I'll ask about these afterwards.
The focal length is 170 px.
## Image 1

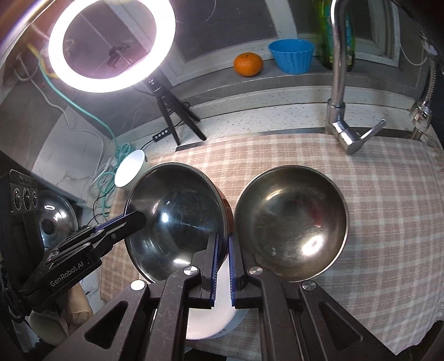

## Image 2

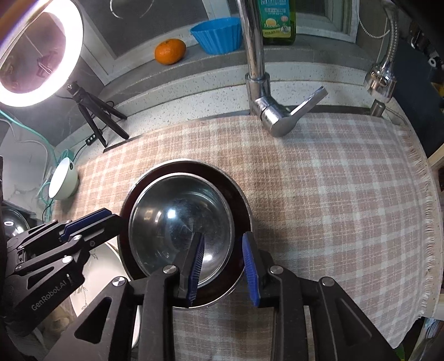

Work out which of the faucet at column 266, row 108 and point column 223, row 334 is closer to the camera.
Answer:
point column 223, row 334
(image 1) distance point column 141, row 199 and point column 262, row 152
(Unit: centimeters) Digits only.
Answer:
24.4
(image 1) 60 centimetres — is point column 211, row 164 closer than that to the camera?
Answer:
Yes.
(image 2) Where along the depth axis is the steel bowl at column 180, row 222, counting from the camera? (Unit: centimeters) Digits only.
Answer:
17.8
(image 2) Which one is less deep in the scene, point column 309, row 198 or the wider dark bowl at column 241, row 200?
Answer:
wider dark bowl at column 241, row 200
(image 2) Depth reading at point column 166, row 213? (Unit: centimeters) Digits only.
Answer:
17.8
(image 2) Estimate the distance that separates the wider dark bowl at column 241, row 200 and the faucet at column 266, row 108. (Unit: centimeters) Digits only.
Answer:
14.8
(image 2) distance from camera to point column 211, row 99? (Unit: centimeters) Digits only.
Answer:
34.1
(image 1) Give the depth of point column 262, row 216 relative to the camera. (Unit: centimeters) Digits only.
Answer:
22.9
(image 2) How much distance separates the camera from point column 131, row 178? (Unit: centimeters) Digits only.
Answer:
27.0
